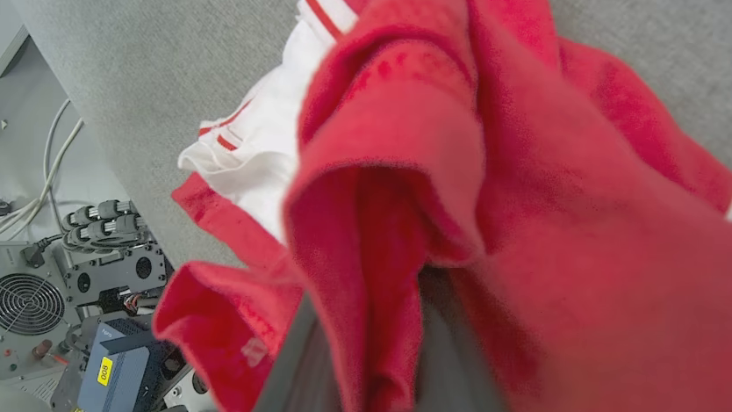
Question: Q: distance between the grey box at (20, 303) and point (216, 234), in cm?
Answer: 75.3 centimeters.

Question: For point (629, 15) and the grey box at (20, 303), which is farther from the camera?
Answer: The grey box at (20, 303).

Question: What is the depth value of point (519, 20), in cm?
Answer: 13.0 centimeters.

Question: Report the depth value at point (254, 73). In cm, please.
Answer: 20.4 centimeters.

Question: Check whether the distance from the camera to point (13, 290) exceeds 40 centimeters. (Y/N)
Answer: Y.

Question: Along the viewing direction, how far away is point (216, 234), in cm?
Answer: 19.8 centimeters.

